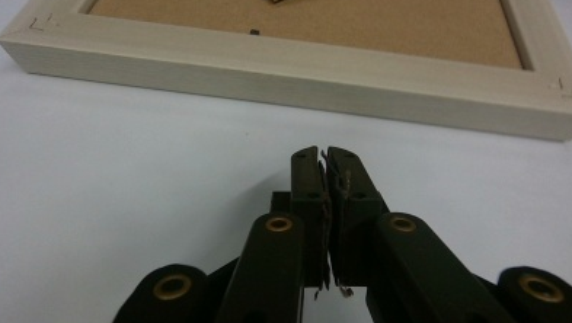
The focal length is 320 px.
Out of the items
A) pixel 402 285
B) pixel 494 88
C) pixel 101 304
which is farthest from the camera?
pixel 494 88

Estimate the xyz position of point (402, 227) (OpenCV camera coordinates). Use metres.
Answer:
(0.027, 0.016, 0.073)

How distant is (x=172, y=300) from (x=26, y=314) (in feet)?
0.396

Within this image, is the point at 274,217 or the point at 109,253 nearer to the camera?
the point at 274,217

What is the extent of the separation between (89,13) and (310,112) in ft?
0.507

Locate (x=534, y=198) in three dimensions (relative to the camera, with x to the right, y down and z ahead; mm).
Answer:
(137, 20, 169)

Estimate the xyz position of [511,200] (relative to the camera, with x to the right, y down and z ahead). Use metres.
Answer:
(0.123, 0.021, 0.168)

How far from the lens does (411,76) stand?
0.579ft

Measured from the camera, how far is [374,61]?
180mm

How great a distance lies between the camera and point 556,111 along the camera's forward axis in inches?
6.66

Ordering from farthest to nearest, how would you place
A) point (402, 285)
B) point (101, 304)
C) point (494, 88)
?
1. point (494, 88)
2. point (101, 304)
3. point (402, 285)

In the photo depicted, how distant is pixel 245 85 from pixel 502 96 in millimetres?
144

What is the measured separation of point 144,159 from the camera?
0.169m

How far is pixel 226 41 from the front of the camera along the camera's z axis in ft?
0.602

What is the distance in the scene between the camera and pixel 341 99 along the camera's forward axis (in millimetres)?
183

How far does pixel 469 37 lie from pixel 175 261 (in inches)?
9.00

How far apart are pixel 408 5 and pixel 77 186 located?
0.786 ft

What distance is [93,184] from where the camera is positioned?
0.160m

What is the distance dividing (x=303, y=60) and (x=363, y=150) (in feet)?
0.201

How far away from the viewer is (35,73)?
0.196 m

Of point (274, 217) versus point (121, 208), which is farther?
point (121, 208)

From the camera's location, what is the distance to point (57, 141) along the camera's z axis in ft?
0.561

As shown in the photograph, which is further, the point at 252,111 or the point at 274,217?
the point at 252,111
